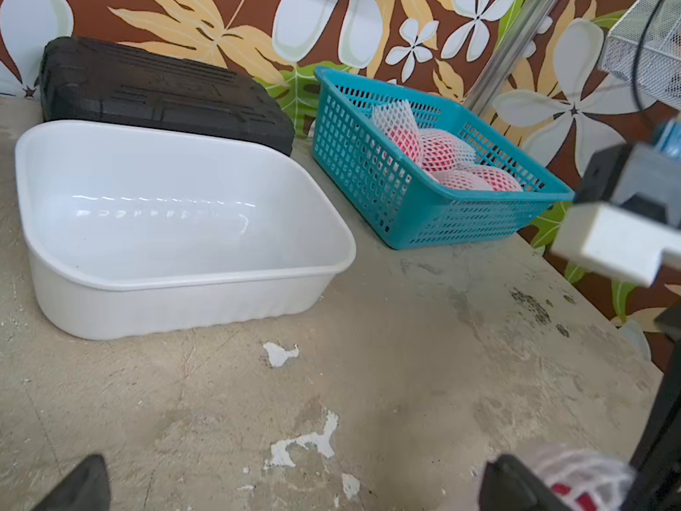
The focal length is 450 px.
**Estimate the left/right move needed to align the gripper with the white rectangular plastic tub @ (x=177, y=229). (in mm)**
108 mm left, approximately.

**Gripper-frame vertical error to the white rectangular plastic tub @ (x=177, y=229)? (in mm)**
Move the gripper 90 mm down.

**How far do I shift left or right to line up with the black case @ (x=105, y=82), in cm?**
About 17.3 cm left, I think.

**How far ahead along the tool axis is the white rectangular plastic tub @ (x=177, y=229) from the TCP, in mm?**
Roughly 289 mm ahead of the tips.

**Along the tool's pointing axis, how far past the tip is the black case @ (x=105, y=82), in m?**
Around 0.349 m forward.

